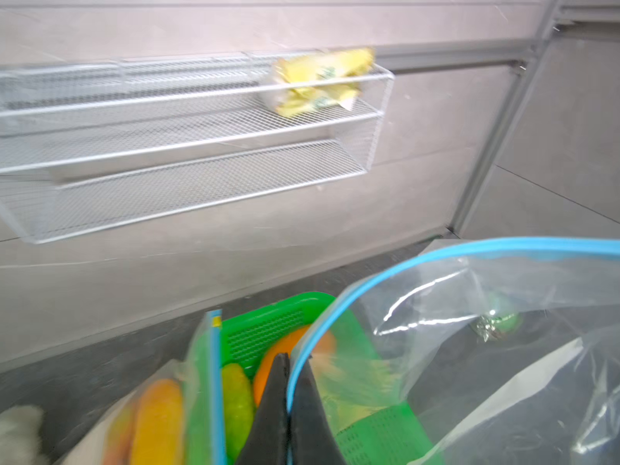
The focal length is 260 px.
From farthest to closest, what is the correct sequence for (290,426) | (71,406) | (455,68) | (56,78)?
(455,68)
(71,406)
(56,78)
(290,426)

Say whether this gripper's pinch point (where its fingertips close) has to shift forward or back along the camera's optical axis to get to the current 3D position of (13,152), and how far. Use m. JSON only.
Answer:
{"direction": "forward", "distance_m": 0.131}

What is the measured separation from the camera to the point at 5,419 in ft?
1.012

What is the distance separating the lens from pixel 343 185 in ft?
1.833

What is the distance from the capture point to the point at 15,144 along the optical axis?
237 mm

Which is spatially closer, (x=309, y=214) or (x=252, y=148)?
(x=252, y=148)

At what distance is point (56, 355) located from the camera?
0.450 metres

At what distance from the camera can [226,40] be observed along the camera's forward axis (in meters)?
0.329

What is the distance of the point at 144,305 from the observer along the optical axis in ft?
1.685

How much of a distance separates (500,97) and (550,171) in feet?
0.606

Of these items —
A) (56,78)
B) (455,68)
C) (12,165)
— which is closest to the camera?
(12,165)

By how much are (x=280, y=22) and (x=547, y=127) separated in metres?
0.592

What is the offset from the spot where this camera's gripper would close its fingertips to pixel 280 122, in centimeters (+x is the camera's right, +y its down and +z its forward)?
(-2.8, -17.0, 20.8)

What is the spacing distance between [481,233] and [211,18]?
0.800m

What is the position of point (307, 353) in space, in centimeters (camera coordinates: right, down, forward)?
(-0.1, 3.6, 8.5)

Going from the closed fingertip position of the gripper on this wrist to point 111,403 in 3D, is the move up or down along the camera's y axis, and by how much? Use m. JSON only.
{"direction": "down", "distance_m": 0.210}

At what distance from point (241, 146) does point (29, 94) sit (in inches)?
9.98

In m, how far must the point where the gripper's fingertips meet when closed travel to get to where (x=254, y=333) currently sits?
0.358

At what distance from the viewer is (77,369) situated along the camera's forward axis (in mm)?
436

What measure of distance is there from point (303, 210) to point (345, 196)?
10.1 cm

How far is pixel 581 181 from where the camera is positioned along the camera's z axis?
1.837 feet

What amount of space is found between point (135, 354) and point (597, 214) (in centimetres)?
91.9

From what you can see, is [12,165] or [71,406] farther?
[71,406]

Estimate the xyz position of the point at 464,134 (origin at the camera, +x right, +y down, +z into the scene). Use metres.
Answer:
(0.359, -0.217, 0.632)

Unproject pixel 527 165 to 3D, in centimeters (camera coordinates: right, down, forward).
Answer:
(49.5, -14.6, 63.2)

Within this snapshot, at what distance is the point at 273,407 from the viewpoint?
70 millimetres
